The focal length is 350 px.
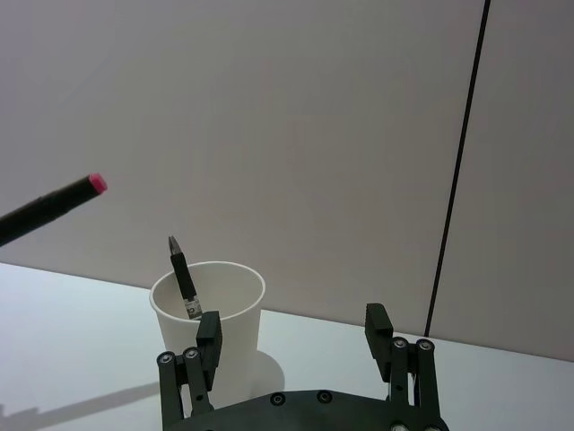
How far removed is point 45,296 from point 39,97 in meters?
0.25

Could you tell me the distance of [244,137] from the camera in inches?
14.96

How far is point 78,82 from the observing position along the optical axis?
40.7 cm

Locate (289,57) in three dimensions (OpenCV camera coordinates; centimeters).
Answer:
(0.4, -15.3, 33.9)

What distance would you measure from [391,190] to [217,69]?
217mm

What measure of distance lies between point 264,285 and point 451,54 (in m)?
0.26

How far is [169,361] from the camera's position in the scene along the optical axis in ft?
0.45

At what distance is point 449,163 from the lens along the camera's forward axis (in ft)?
1.10

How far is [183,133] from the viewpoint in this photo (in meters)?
0.40

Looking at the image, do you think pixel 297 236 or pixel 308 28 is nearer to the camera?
pixel 308 28

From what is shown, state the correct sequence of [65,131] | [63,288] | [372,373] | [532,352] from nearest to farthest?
[372,373] → [532,352] → [65,131] → [63,288]

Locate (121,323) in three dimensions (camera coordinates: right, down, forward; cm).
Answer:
(-19.0, 12.5, 40.8)

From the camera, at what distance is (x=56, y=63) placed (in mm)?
405

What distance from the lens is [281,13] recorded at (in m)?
0.33

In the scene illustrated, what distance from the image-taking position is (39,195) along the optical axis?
0.48 meters

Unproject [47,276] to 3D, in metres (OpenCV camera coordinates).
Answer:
(-0.343, 0.087, 0.507)

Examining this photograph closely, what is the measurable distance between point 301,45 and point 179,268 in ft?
0.77

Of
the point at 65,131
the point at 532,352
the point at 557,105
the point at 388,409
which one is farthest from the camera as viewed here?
the point at 65,131

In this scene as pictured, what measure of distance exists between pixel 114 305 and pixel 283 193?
260 mm

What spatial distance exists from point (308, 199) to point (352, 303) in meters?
0.14

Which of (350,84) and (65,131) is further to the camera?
(65,131)

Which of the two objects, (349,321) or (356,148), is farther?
(349,321)

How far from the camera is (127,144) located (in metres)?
0.42
